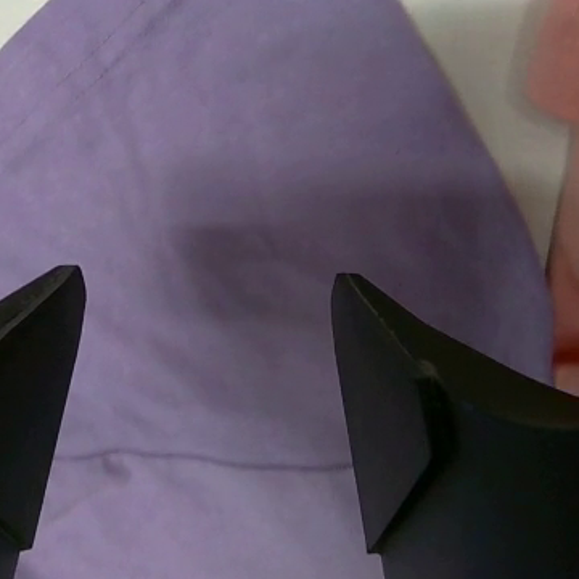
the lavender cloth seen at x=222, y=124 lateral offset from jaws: right 3 mm
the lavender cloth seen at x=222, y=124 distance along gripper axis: 54 mm
